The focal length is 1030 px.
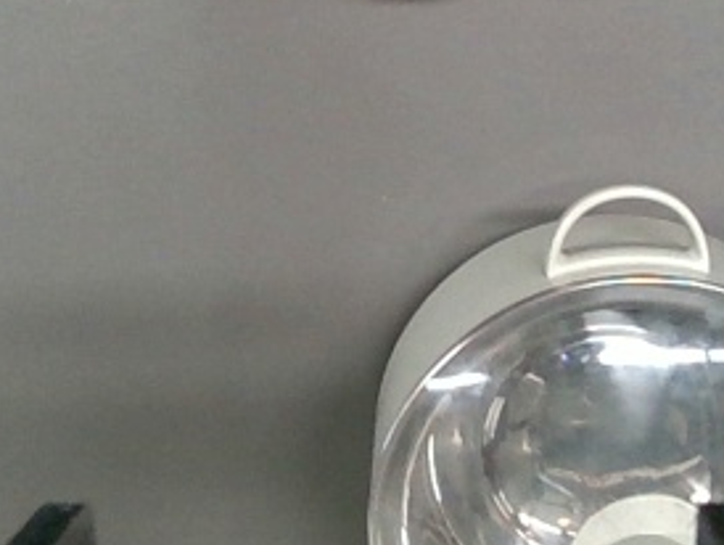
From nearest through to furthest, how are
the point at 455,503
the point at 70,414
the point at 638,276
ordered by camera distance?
the point at 638,276, the point at 455,503, the point at 70,414

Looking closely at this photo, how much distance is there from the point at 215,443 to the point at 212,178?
15.4 centimetres

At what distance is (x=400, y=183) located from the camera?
22.07 inches

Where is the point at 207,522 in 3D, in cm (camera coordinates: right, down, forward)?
(-8.9, 14.4, 61.9)

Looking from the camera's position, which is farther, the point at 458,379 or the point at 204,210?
the point at 204,210

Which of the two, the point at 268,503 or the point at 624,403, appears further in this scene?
the point at 268,503

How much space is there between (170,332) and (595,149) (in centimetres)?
25.8

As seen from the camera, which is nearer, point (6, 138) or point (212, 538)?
point (6, 138)

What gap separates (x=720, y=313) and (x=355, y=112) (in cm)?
22.1

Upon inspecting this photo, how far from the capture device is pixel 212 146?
0.56 metres

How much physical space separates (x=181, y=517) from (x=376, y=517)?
191 mm

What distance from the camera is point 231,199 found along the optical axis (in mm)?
569

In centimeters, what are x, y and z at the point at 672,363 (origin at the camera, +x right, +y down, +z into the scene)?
(16.4, 4.8, 53.3)

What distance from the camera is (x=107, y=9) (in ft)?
1.80

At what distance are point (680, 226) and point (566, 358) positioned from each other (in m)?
0.09

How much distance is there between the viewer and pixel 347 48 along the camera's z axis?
54.4cm

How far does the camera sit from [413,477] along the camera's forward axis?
493 millimetres

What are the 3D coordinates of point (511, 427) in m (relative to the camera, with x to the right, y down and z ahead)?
(0.081, 0.083, 0.559)

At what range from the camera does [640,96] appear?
53.9 centimetres

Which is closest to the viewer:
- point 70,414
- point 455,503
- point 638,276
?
point 638,276

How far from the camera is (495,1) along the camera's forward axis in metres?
0.53

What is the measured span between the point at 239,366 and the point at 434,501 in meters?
0.14

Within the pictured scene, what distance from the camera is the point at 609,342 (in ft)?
1.75
